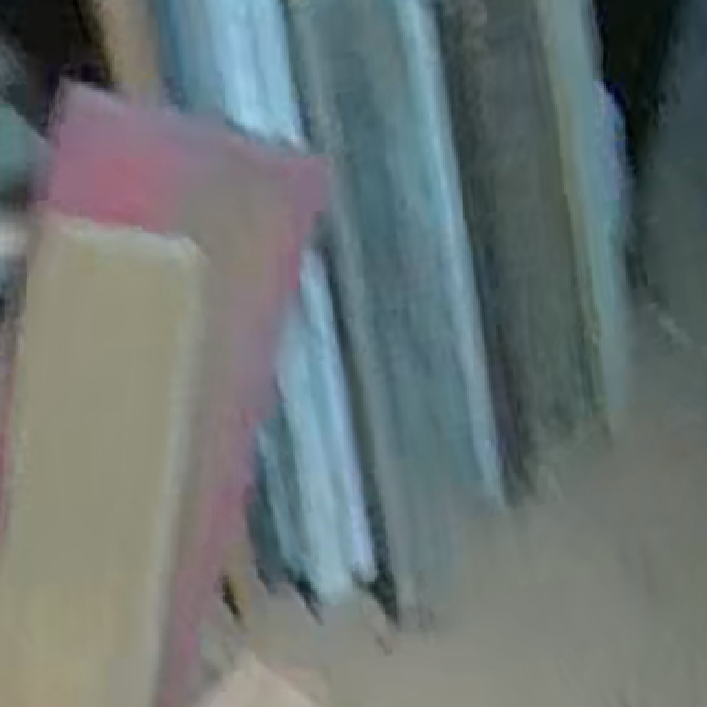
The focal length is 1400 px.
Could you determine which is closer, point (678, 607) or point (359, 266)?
point (359, 266)

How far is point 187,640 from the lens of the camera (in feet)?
5.747

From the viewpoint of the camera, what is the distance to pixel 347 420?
1705 mm

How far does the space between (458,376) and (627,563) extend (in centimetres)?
35.0

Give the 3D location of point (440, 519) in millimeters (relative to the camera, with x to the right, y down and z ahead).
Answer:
(108, 206, 1770)

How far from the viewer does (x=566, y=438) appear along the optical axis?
185.3 centimetres

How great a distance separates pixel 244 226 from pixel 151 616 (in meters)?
0.513

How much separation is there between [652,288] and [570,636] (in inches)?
18.76

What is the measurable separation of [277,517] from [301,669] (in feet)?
0.643

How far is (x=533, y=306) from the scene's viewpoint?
181.8 cm

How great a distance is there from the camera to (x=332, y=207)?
155.1cm

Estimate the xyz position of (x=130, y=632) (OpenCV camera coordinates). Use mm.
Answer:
(-275, 344, 1733)

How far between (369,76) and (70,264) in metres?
0.405

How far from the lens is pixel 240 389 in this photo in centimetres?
166.3

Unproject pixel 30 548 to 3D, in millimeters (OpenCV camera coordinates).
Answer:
(-391, 236, 1686)

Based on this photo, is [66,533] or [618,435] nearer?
[66,533]

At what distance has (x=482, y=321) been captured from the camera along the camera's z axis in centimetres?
177.4

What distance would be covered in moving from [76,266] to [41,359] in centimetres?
11.9

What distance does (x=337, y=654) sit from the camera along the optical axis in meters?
1.770

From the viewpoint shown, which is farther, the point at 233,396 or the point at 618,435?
the point at 618,435

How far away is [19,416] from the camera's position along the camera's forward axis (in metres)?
1.636
